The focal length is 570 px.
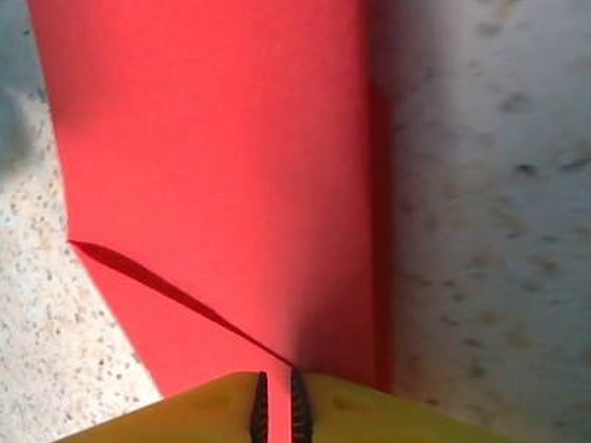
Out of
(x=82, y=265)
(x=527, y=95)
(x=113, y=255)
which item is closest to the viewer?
(x=527, y=95)

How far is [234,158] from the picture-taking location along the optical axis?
0.290 feet

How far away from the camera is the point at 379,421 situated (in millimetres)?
74

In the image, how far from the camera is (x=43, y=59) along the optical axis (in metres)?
0.133

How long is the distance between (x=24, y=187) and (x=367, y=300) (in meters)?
0.128

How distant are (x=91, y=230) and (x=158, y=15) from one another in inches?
2.36

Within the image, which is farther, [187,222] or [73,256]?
[73,256]

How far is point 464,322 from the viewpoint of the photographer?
0.084m

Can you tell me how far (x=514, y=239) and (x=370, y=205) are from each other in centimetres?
2.0

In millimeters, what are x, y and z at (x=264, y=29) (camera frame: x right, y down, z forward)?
(-4, -26, 78)

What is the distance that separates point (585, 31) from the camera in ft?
0.202

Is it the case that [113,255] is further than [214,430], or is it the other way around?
[113,255]

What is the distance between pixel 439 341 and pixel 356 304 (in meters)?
0.014

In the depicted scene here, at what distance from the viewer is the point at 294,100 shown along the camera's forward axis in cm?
7.9

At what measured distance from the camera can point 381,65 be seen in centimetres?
7.9

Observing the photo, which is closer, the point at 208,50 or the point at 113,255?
the point at 208,50

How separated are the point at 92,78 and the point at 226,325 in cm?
5.5

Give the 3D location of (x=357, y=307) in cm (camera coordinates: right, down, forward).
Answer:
(0.9, 1.3, 8.7)

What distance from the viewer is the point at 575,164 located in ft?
0.220

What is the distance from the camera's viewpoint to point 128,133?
0.107 metres

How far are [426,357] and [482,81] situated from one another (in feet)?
0.142

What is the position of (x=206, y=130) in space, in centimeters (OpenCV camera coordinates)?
(-1.4, -1.4, 9.0)

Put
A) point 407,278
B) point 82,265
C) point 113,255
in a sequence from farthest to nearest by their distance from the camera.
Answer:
point 82,265
point 113,255
point 407,278
